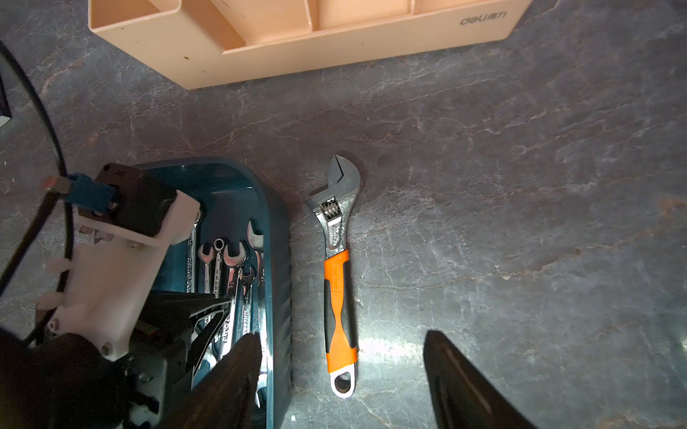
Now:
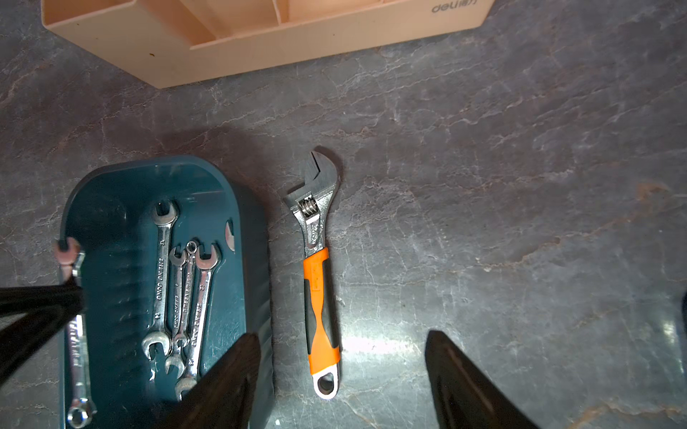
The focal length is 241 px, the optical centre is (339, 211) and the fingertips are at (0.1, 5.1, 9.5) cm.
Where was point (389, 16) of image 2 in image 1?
[418, 27]
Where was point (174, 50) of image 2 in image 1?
[207, 54]
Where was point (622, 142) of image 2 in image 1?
[646, 157]
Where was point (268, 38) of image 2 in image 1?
[298, 45]
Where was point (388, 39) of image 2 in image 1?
[415, 48]
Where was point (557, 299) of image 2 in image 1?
[576, 309]
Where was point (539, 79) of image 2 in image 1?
[564, 91]
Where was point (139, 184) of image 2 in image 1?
[166, 181]
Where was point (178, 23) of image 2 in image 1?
[213, 29]
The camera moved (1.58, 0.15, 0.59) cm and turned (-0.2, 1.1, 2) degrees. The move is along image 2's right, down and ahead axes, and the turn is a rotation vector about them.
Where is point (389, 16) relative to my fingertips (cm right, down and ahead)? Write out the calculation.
Match in image 1: (418, 27)
Lens distortion: small
Without the rotation = (418, 27) rotated by (0.2, -1.1, -2) degrees = (407, 24)
Parallax in x = 407 - 389 = 18 px
Pixels from centre = 407 - 339 = 68 px
Depth = (focal length · move right - pixels from centre · move ahead) / parallax = (241 · 1.58 - 68 · 0.59) / 18 = (380.78 - 40.12) / 18 = 340.66 / 18 = 18.9 cm
Right of the camera ≈ 3.9 cm
Down from the camera ≈ -14.3 cm
From the fingertips = (right, down, depth) - fingertips = (3.9, -14.3, 18.9) - (0.1, 5.1, 9.5) = (3.8, -19.4, 9.4) cm
Would the fingertips close on that exact spot? no
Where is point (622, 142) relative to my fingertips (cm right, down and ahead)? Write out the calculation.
Match in image 1: (646, 157)
Lens distortion: small, but non-square pixels can throw off triangulation
Estimated depth ≈ 18.6 cm
Right of the camera ≈ 21.9 cm
Down from the camera ≈ -5.0 cm
From the fingertips = (right, down, depth) - fingertips = (21.9, -5.0, 18.6) - (0.1, 5.1, 9.5) = (21.8, -10.1, 9.1) cm
Would the fingertips close on that exact spot? no
